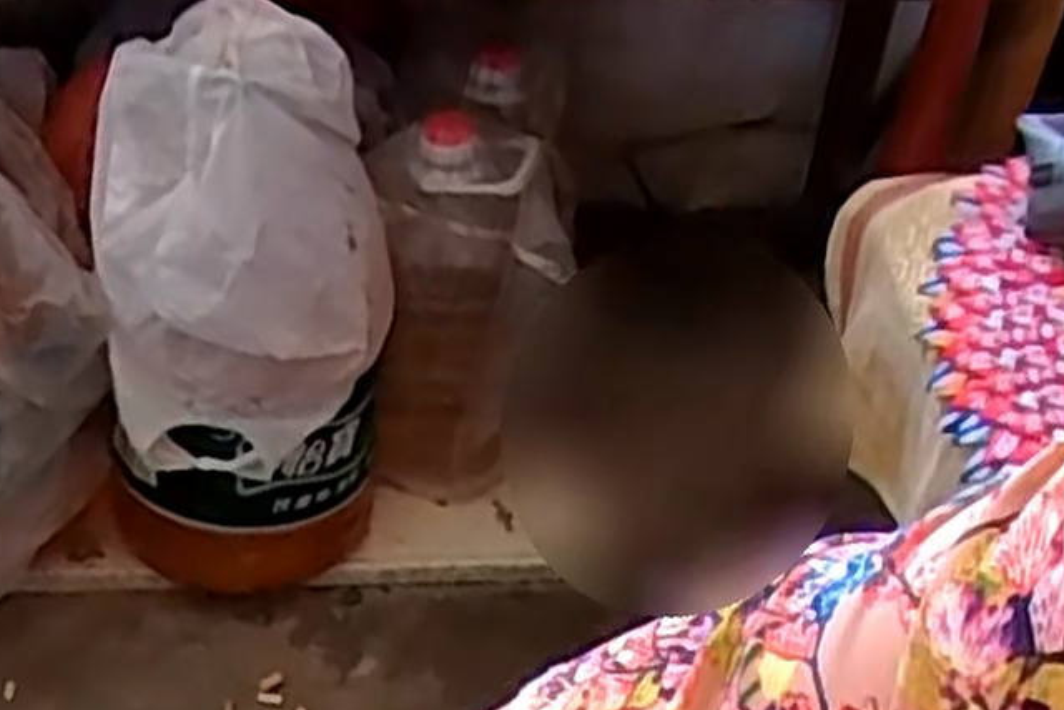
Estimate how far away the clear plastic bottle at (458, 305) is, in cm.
119.0
